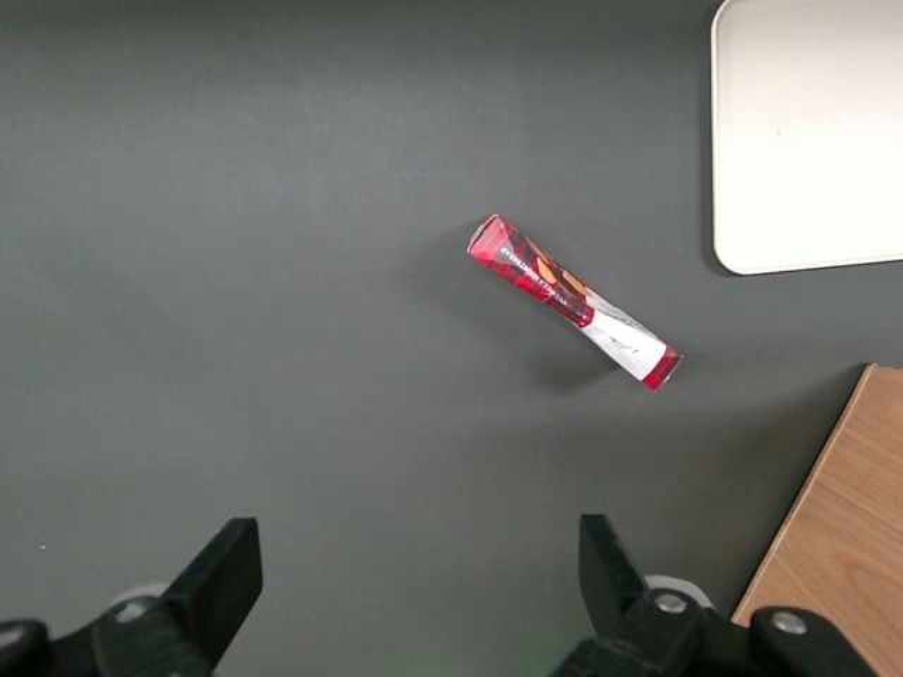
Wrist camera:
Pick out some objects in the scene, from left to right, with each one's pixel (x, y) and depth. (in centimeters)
red snack bar: [497, 244]; 45.7 cm
white tray: [807, 95]; 52.7 cm
brown wooden board: [837, 554]; 53.0 cm

